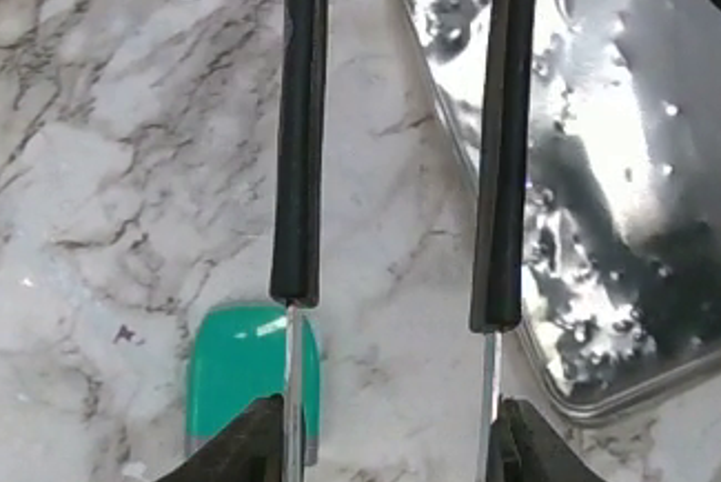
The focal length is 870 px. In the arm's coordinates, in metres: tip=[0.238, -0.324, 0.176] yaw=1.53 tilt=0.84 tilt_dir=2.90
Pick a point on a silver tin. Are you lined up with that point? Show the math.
Silver tin: pixel (719, 207)
Going straight down, the gripper lands at: (313, 337)
Gap right in the picture ≈ 0.153 m
Gap up in the picture ≈ 0.047 m
Picture right, in the arm's axes = (cos(yaw), sin(yaw)) = (cos(1.53), sin(1.53)) = (0.041, 0.999)
Picture up, in the arm's axes = (-sin(yaw), cos(yaw)) = (-0.999, 0.041)
Move = gap right * picture right + gap up * picture up = 0.153 * (0.041, 0.999) + 0.047 * (-0.999, 0.041) = (-0.041, 0.155) m
Target = tip + move = (0.238, -0.324) + (-0.041, 0.155) = (0.197, -0.169) m
Length of the move = sqrt((-0.041)^2 + 0.155^2) = 0.160 m
Lined up (within 0.02 m)? 0.160 >= 0.02, so no
